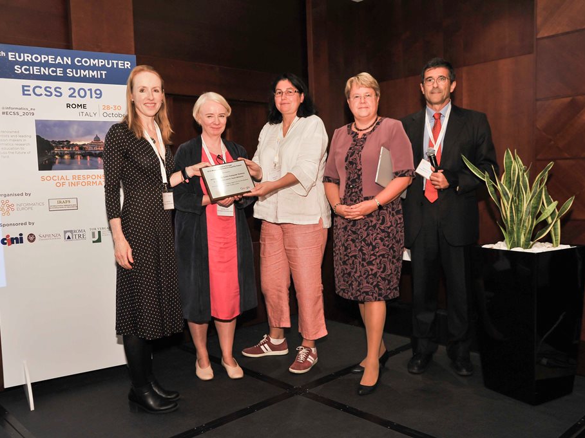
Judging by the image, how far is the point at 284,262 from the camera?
3.44 m

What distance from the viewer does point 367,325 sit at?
291 centimetres

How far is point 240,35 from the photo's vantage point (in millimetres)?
4165

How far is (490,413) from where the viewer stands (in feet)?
8.55

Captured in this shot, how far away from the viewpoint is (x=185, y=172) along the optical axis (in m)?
2.83

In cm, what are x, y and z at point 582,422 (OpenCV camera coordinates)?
(142, 100, 253)

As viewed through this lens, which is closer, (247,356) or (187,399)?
(187,399)

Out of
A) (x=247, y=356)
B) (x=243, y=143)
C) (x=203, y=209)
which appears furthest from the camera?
(x=243, y=143)

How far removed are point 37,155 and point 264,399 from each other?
192 centimetres

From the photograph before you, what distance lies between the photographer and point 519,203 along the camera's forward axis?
9.21ft

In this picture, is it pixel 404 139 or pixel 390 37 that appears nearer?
pixel 404 139

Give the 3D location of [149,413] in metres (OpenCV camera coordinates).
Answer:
(-0.76, 1.04, 2.68)

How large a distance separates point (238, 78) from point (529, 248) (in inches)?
99.7

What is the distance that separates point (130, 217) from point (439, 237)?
181cm

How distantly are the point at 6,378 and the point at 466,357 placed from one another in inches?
107

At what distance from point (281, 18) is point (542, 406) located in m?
3.54

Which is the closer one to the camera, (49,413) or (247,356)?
(49,413)

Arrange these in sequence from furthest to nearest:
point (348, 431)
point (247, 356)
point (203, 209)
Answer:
point (247, 356) > point (203, 209) > point (348, 431)

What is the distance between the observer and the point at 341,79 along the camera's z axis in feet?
15.1

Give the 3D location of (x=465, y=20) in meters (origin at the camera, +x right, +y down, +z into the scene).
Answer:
(1.33, -1.53, 3.94)

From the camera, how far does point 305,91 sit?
10.6ft

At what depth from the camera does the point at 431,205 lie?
3.09 m

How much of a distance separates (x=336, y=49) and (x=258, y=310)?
8.00 ft
